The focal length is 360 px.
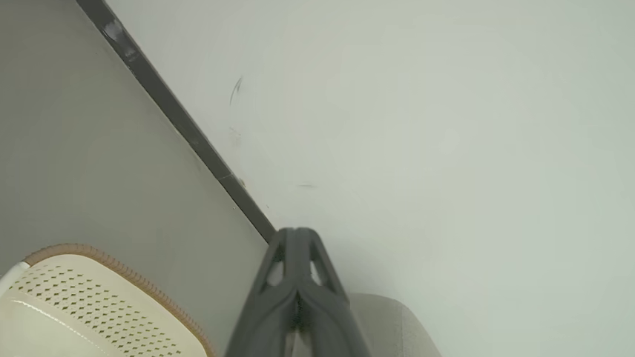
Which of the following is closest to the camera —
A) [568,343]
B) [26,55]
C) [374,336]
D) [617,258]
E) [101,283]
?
[101,283]

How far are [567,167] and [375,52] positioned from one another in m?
0.451

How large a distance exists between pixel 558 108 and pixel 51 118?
879 mm

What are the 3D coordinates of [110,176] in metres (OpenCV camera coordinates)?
(-0.368, -0.004, 0.624)

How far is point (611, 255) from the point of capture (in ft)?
2.714

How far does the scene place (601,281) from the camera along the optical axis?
0.876 meters

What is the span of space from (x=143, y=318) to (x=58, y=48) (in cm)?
49.4

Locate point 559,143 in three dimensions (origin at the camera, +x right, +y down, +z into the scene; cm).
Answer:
(46.9, -6.8, 71.0)

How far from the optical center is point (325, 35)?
0.675 m

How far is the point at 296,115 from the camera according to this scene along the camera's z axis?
0.767m

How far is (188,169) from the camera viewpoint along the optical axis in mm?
809

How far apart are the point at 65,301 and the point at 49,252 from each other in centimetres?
15.0

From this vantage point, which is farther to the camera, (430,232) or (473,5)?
(430,232)

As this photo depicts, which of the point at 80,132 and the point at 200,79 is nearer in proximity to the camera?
the point at 80,132

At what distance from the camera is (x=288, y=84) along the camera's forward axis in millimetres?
734

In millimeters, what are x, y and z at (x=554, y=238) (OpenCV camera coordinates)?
(551, 140, 831)

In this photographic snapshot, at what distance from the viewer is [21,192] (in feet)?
1.587

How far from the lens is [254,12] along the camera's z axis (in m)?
0.670

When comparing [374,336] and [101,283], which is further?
[374,336]

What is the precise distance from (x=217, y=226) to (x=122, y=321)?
1.228ft

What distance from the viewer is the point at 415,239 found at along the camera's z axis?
0.900 m

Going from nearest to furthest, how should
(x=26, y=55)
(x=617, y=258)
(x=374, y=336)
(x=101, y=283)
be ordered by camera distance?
(x=101, y=283) < (x=26, y=55) < (x=374, y=336) < (x=617, y=258)

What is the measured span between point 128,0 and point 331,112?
0.441m
